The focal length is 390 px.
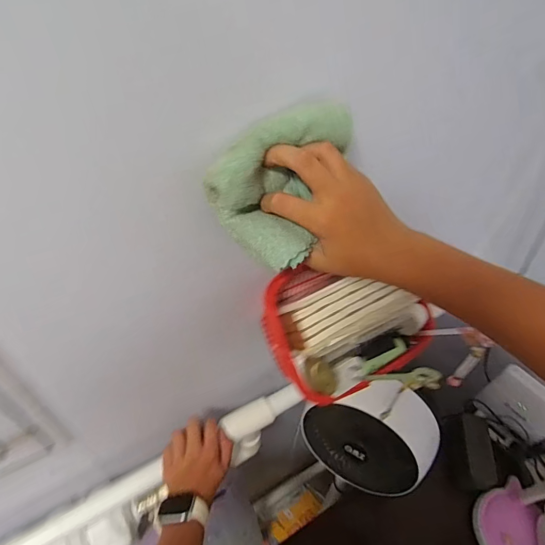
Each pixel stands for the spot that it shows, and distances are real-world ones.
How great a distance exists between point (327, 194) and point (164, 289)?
0.411 metres

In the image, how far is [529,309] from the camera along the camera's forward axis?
0.992 ft

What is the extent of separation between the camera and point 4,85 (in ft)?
1.648

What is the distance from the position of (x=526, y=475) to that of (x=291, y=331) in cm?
66.6

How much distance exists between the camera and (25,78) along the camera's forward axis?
0.525m

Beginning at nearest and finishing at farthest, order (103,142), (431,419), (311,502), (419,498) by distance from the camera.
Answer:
(103,142) < (431,419) < (419,498) < (311,502)

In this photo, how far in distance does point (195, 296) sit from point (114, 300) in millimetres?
130

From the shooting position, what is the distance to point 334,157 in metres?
0.311

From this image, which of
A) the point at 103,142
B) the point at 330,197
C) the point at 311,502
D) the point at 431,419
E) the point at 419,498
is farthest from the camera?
the point at 311,502

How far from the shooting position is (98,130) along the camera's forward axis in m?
0.582

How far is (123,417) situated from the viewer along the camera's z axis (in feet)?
1.937

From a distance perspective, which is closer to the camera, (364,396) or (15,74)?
(15,74)

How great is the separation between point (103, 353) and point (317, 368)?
0.356m

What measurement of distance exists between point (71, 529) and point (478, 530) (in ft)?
2.269

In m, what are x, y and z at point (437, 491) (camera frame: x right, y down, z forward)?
(0.356, 0.474, 0.840)

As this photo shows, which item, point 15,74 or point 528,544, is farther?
point 528,544

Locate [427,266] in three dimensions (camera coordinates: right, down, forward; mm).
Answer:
(129, -5, 325)

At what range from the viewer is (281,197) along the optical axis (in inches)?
12.26

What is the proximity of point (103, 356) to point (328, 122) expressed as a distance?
0.468 m

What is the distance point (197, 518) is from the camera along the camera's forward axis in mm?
501

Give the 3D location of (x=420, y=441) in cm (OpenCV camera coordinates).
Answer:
(25.0, 28.5, 65.4)

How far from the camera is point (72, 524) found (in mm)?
548

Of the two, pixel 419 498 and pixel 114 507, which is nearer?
pixel 114 507
